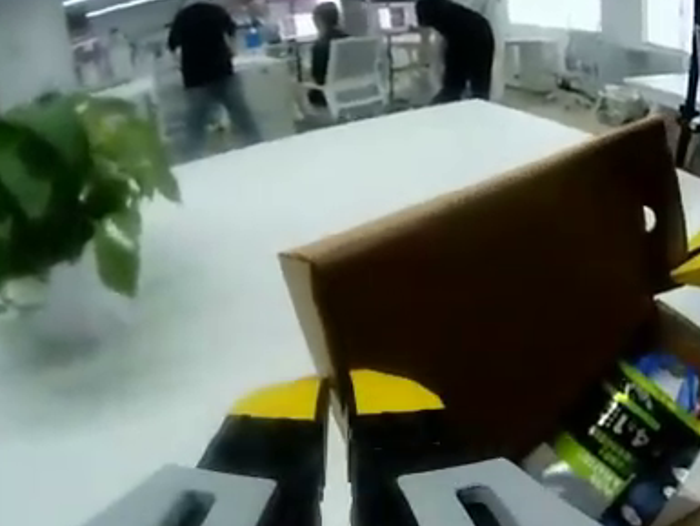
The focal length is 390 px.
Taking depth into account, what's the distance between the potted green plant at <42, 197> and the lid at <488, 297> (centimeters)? Approx. 31.5 cm.
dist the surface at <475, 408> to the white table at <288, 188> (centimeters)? Approx. 61.1 cm.
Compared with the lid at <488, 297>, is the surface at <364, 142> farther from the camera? Yep.
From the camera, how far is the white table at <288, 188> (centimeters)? Approx. 71.3 cm.
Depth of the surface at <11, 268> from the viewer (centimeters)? Approx. 25.6 cm.
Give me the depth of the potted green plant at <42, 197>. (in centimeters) Approx. 23.0 cm.
